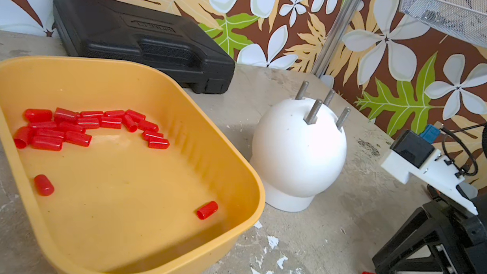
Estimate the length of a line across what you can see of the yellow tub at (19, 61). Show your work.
Actual size: about 17.3 cm
Opposite edges: (24, 209), (203, 111)
Apparent size = sqrt((203 - 24)^2 + (209 - 111)^2) = 204 px
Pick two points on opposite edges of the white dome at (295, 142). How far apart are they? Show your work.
Actual size: about 11.0 cm
Opposite edges: (266, 111), (333, 182)
Apparent size = sqrt((333 - 266)^2 + (182 - 111)^2) = 98 px
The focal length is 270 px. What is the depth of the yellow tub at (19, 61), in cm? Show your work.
Depth = focal length * actual size / apparent size = 270 * 17.3 / 204 = 22.9 cm
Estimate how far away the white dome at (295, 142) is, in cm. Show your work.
Depth = focal length * actual size / apparent size = 270 * 11.0 / 98 = 30.3 cm
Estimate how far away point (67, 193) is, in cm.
23.1
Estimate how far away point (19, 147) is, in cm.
24.1
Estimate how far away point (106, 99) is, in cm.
31.1
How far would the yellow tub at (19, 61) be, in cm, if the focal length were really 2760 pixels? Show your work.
Depth = focal length * actual size / apparent size = 2760 * 17.3 / 204 = 234.1 cm
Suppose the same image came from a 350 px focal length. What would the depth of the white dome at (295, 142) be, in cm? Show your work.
Depth = focal length * actual size / apparent size = 350 * 11.0 / 98 = 39.3 cm
